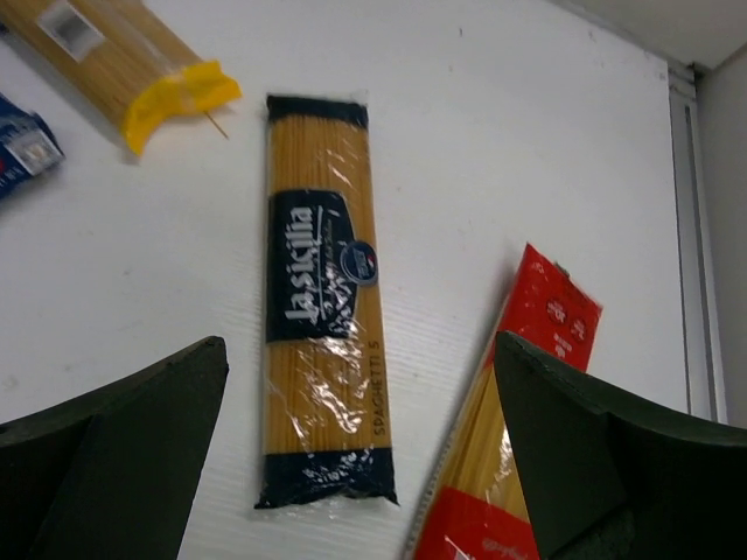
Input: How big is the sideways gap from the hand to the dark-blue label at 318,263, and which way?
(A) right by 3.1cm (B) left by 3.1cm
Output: (B)
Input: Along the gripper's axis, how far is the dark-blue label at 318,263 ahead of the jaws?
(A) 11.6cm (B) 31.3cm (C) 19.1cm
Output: (A)
